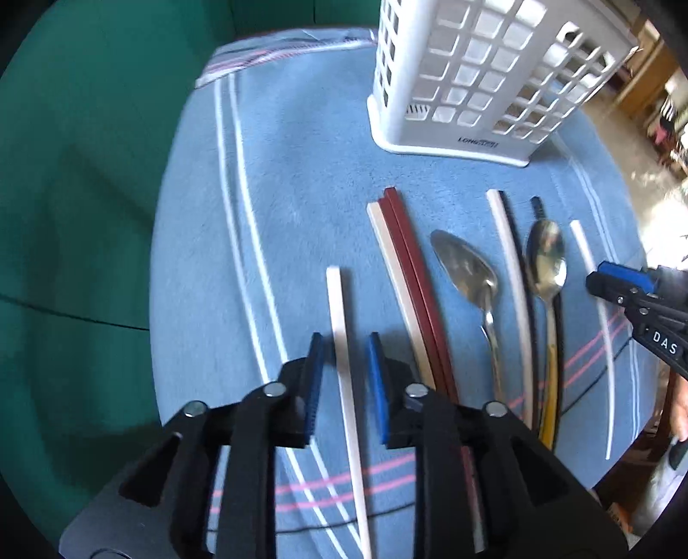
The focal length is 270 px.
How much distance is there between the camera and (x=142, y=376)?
1.389 ft

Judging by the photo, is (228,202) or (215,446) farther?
(228,202)

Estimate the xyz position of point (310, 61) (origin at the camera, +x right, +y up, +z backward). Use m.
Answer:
(-0.032, 0.196, -0.184)

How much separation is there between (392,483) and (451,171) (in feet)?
0.67

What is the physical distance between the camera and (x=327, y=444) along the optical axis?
0.12m

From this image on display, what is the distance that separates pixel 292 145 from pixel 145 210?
1.796 feet

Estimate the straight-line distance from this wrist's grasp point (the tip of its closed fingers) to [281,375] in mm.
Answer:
47

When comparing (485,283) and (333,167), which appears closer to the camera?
(485,283)

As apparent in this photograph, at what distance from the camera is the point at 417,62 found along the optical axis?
9.5 cm

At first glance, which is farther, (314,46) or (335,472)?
(314,46)

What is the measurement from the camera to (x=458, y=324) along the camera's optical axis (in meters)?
0.14

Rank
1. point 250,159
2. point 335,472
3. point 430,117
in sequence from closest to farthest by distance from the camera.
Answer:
1. point 335,472
2. point 430,117
3. point 250,159

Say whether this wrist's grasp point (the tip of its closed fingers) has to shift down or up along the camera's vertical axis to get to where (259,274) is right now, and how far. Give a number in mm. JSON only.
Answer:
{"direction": "up", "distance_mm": 34}

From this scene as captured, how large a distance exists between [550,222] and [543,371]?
10.2 centimetres

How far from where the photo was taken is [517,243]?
15.4 cm

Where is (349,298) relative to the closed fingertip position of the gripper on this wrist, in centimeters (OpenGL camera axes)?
(0.3, 2.2, -1.1)

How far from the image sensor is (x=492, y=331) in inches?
5.36

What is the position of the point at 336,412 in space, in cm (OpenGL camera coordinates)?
(-0.5, -7.2, -12.5)

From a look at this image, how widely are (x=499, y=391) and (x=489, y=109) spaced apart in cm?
17.2

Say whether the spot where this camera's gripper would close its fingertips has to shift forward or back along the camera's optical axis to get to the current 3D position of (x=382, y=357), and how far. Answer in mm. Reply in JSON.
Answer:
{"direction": "back", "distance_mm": 28}

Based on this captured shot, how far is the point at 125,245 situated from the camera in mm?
416

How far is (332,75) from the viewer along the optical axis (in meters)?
0.18

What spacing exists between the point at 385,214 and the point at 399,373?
0.09 m

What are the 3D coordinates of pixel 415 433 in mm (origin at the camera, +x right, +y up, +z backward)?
(21, -48, -66)

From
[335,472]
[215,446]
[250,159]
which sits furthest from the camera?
[250,159]

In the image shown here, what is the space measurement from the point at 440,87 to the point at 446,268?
104 mm

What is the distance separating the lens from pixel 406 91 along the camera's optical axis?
0.383ft
